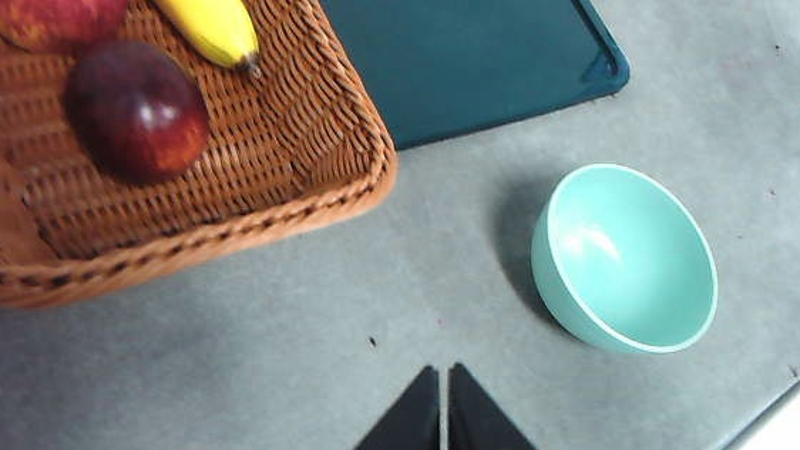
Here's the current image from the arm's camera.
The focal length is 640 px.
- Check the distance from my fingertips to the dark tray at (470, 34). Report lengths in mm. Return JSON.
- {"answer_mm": 403}
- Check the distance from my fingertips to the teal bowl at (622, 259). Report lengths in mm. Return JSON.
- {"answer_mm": 346}
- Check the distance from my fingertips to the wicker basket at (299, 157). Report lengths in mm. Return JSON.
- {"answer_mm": 265}
